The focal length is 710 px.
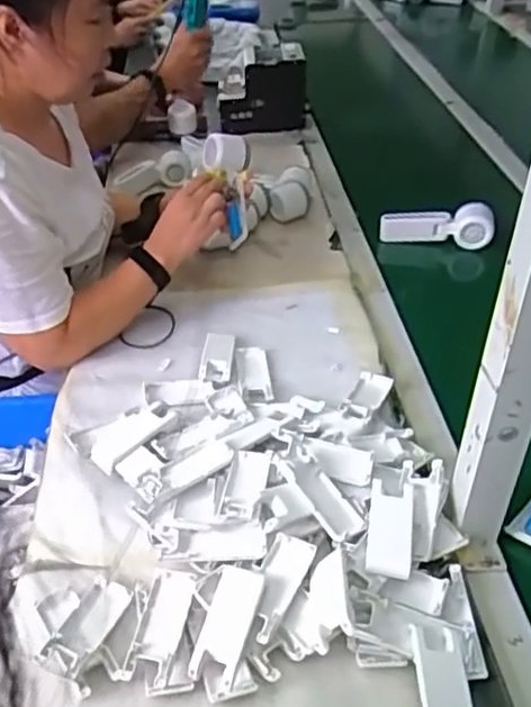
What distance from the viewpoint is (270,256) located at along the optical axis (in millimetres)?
1136

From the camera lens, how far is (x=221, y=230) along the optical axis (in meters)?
1.055

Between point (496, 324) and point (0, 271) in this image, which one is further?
point (0, 271)

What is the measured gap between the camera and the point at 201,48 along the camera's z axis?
1471 mm

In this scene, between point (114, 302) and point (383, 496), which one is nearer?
point (383, 496)

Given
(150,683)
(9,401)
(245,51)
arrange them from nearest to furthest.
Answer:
(150,683) < (9,401) < (245,51)

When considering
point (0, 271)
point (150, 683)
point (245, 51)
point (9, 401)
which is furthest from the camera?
point (245, 51)

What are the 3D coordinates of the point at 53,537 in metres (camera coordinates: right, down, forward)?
(-0.209, 0.182, 0.670)

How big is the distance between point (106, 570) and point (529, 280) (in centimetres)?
43.3

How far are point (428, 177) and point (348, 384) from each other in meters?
1.010

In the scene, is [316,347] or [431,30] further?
[431,30]

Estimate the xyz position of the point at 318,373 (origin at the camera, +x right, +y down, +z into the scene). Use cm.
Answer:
(6.4, 2.6, 88.8)

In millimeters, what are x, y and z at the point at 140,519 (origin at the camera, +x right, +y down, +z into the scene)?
(-122, 161, 666)

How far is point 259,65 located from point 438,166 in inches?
19.47

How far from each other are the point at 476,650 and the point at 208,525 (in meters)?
0.249

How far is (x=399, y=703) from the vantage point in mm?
552

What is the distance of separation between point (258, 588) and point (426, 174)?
132.3cm

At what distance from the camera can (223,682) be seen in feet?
1.835

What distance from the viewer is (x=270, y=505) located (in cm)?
65.2

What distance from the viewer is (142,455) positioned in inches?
28.90

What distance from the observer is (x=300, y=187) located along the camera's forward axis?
1.227 meters

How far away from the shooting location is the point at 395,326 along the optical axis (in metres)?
0.958

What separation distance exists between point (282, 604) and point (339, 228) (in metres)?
0.734
